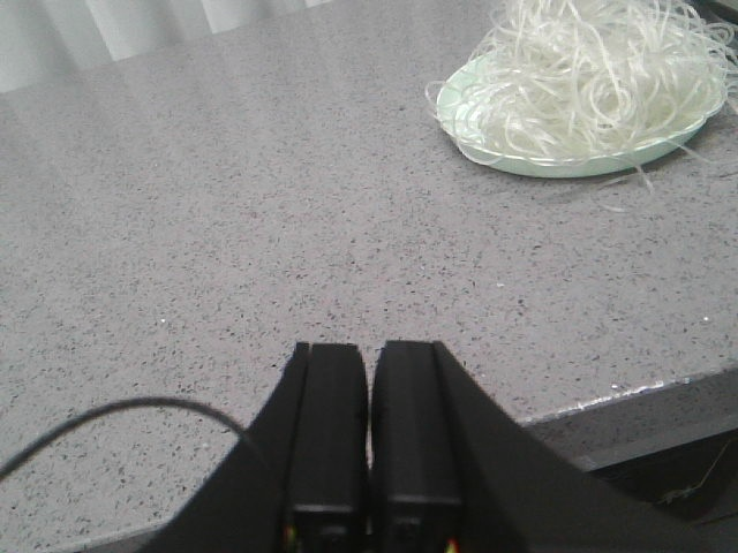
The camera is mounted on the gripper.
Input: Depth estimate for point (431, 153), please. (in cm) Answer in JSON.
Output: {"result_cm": 42.2}
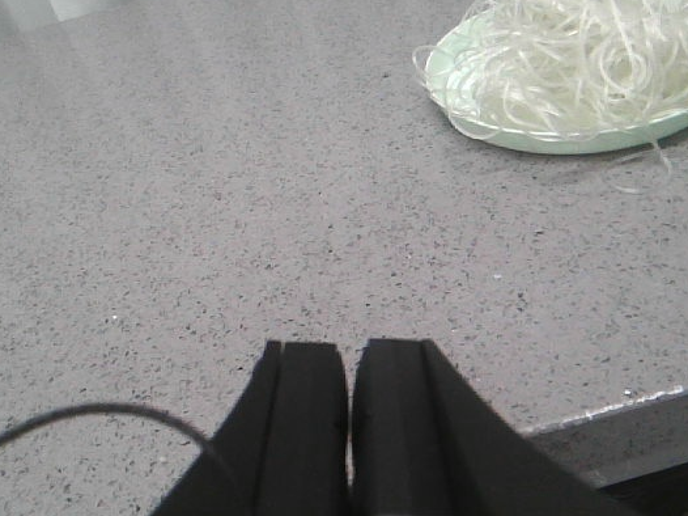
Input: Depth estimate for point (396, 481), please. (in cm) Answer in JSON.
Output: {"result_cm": 8.2}
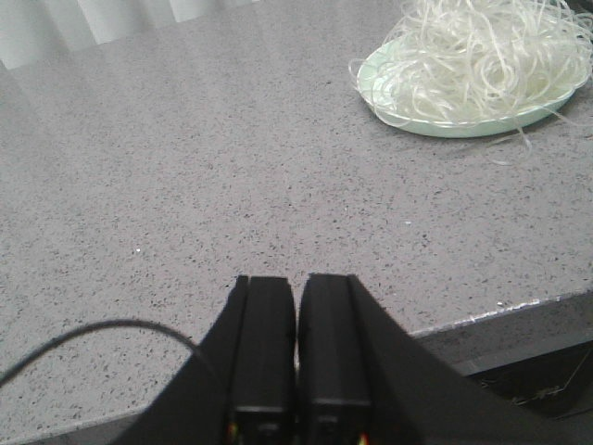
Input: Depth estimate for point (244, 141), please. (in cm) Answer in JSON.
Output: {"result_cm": 43.2}
